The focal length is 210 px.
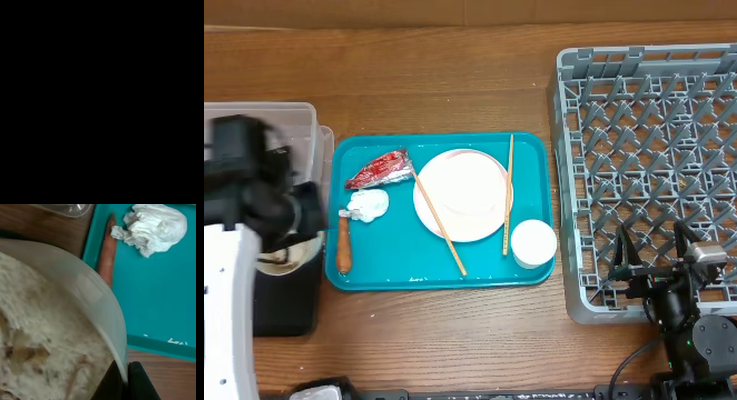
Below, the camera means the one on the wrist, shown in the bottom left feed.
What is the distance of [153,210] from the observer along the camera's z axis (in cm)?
22.9

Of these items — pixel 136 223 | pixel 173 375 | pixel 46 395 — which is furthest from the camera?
pixel 173 375

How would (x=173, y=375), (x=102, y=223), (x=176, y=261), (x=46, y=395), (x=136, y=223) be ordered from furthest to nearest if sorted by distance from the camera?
(x=173, y=375), (x=176, y=261), (x=102, y=223), (x=136, y=223), (x=46, y=395)

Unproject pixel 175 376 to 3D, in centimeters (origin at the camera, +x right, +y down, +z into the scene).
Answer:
(12.1, 11.8, 32.1)

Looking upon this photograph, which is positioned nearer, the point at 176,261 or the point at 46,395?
the point at 46,395

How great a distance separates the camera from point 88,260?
254 millimetres

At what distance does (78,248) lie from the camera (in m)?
0.27

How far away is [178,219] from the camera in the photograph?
0.754 feet

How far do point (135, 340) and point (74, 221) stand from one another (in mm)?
174

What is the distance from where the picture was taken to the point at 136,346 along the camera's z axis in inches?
11.34

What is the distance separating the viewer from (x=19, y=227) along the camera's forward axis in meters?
0.26

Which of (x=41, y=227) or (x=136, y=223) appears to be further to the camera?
(x=41, y=227)

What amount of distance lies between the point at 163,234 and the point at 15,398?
0.666 ft

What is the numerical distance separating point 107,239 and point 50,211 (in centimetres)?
7.4

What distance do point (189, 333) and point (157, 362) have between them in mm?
65

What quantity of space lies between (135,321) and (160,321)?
3.7 centimetres

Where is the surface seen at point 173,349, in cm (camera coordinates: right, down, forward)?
(11.0, 6.9, 29.7)

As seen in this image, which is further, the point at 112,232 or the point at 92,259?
the point at 92,259

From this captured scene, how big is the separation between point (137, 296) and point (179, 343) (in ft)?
0.33

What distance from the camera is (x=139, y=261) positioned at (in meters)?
0.27

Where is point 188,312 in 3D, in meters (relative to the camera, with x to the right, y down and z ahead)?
(0.130, 0.015, 0.290)

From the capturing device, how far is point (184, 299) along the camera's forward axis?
0.28 metres

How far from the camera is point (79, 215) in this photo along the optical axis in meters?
0.25
